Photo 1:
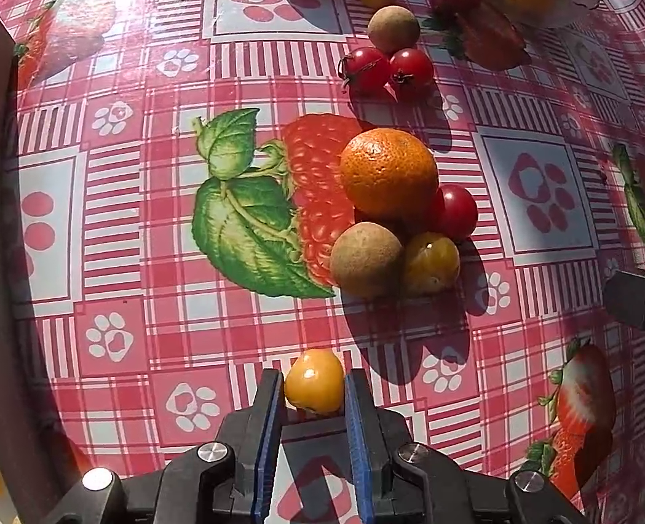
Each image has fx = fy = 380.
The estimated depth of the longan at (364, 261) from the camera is 0.123 metres.
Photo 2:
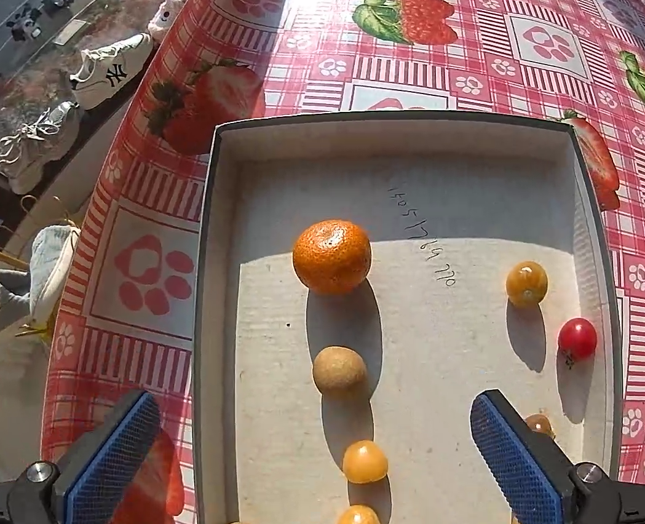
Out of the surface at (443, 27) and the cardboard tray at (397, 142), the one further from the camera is the surface at (443, 27).
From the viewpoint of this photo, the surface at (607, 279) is 0.156 metres away.
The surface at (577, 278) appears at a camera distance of 0.185 metres.
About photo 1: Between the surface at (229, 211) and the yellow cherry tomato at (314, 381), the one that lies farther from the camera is the surface at (229, 211).
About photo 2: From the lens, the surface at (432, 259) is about 0.196 metres away.
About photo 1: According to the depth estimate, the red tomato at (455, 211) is 0.136 metres from the camera.
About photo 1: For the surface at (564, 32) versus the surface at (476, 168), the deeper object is the surface at (564, 32).
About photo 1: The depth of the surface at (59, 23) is 0.145 metres.
